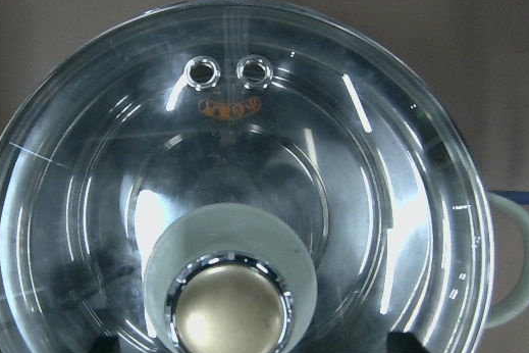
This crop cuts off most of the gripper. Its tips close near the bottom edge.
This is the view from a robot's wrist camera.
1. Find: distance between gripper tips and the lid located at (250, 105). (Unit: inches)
~5.5 in
